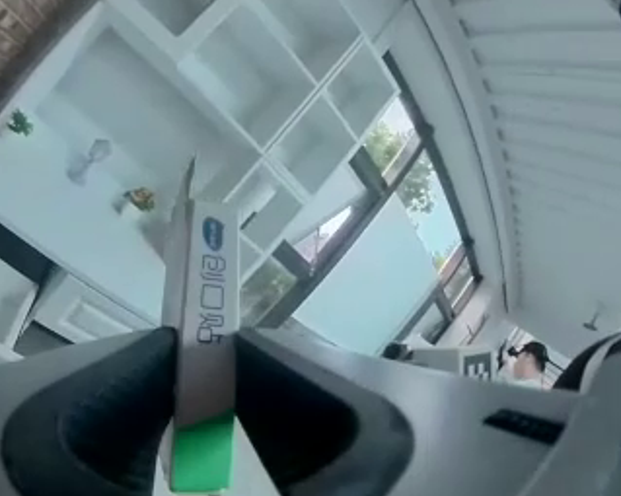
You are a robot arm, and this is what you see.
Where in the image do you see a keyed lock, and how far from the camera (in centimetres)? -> no keyed lock in this image
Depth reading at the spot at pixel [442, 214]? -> 309.9 cm
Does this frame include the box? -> yes
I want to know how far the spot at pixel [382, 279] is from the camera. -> 279.8 cm
